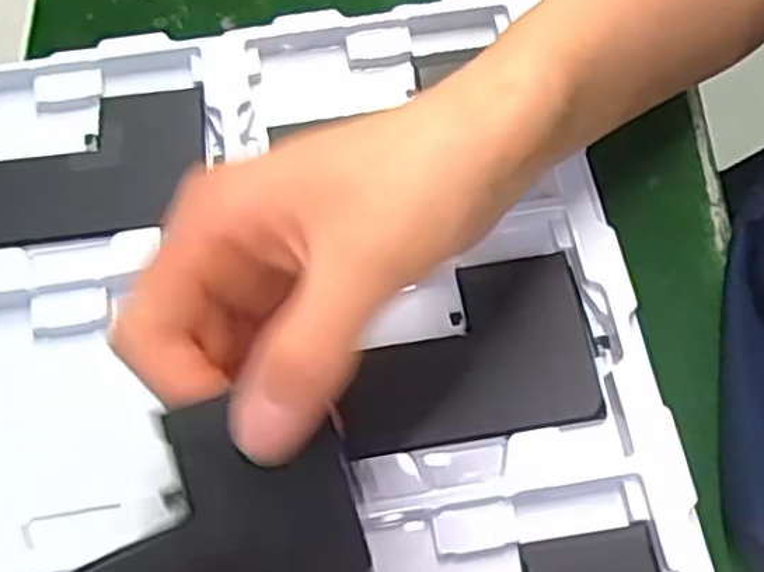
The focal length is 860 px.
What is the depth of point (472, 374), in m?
0.31
